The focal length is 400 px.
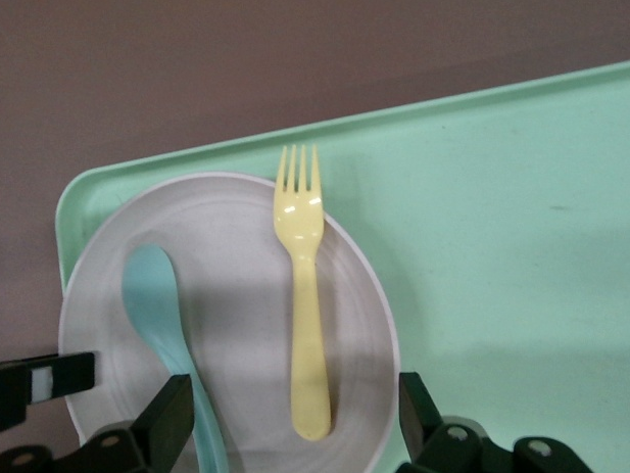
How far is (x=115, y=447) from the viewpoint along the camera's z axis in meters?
0.104

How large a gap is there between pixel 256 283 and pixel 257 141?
8.0cm

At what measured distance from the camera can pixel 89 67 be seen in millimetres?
260

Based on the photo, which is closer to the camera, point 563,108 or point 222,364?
point 563,108

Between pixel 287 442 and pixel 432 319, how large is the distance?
0.354ft

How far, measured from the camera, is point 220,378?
0.233m

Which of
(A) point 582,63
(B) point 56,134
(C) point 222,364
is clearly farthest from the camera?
(B) point 56,134

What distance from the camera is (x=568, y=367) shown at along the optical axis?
0.190 metres

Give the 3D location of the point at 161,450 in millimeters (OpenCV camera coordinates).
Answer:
(-47, 66, 122)

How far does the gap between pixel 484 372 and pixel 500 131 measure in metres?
0.123

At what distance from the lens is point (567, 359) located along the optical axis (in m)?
0.190

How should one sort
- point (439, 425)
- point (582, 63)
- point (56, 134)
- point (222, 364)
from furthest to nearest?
point (56, 134) > point (222, 364) > point (582, 63) > point (439, 425)

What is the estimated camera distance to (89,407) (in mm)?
234

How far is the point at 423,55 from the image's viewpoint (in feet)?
0.686

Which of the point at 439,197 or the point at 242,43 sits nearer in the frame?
the point at 439,197

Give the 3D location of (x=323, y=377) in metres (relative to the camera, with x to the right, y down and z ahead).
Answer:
(0.004, 0.073, 0.203)

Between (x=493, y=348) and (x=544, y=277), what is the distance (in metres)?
0.044

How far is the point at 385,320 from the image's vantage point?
0.190 meters

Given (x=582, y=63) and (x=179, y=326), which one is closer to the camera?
(x=582, y=63)

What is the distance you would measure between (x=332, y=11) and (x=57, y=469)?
0.233m

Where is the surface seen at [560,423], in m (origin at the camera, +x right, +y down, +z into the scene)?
(0.121, 0.092, 0.190)

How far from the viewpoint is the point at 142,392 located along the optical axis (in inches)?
9.57

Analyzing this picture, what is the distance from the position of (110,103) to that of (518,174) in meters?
0.248
